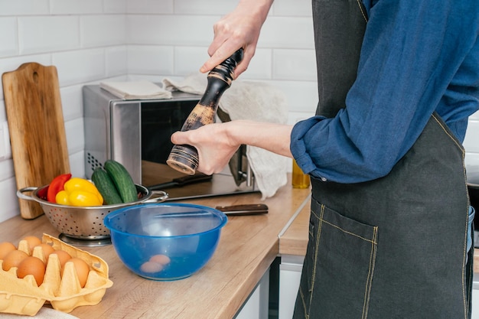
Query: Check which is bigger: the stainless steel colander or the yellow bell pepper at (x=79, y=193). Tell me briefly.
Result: my pick is the stainless steel colander
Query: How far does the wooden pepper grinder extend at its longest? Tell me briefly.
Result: I'd guess 0.8 feet.
